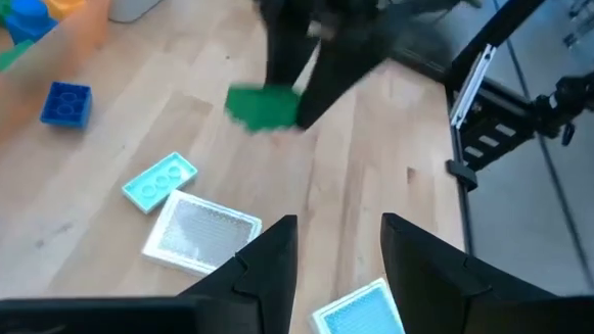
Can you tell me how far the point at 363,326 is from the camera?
309 millimetres

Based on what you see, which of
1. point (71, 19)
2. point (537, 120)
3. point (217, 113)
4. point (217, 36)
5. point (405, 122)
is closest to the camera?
point (71, 19)

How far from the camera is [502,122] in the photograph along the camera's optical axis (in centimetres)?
67.1

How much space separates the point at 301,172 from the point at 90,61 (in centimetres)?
27.0

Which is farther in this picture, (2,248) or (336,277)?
(336,277)

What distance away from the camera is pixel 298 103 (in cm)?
23.6

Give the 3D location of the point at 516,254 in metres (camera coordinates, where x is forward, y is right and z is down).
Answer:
(1.679, 1.148, 0.459)

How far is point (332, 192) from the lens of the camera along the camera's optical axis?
1.326 ft

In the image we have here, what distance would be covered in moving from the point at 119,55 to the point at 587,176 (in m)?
3.12

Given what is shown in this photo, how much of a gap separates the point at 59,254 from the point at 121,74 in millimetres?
211

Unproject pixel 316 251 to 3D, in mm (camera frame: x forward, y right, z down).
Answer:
(354, 21, 91)

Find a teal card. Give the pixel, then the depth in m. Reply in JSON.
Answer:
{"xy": [161, 180], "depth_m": 0.323}

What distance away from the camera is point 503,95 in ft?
2.20

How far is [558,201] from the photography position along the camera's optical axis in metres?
2.07

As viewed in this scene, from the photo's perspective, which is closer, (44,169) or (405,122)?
(44,169)

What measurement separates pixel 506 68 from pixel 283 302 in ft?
11.16

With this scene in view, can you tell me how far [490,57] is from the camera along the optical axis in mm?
566

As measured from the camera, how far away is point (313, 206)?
0.38 meters
